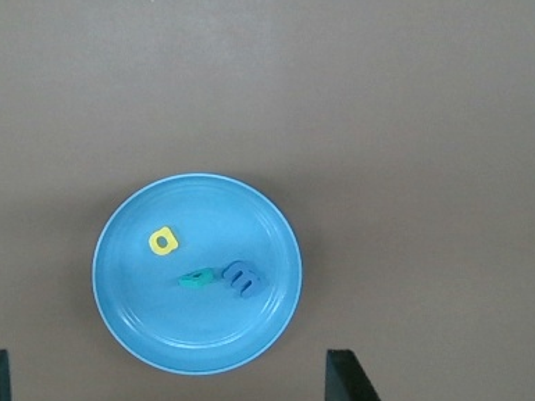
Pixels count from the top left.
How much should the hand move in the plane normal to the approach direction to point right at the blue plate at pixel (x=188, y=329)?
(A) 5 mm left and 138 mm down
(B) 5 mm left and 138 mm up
A
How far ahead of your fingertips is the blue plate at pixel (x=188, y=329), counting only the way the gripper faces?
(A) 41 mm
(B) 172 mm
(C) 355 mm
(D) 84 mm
C
